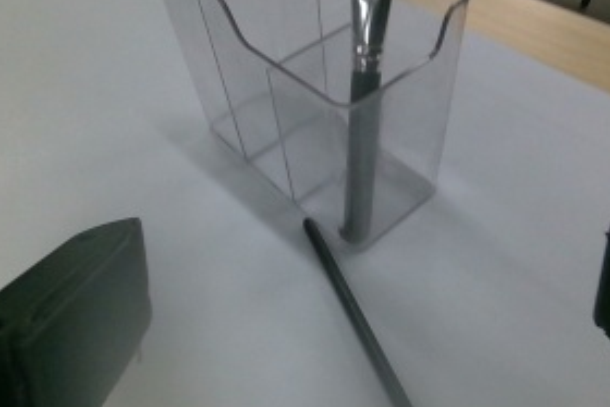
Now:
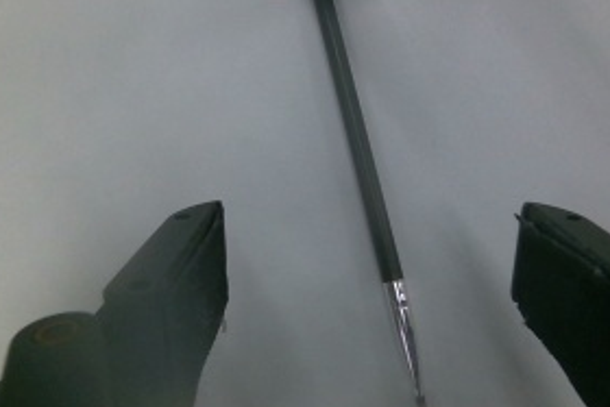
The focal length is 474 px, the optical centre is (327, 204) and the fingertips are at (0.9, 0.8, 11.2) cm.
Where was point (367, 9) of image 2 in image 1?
[362, 269]
